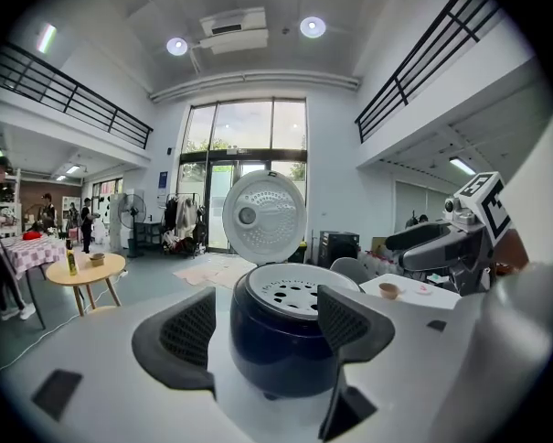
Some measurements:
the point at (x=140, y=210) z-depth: 11 feet
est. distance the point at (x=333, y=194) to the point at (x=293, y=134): 7 feet
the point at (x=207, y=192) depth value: 13 feet
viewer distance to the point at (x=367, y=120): 10 feet
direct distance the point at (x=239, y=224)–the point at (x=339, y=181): 13 feet
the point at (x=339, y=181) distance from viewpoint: 12 feet
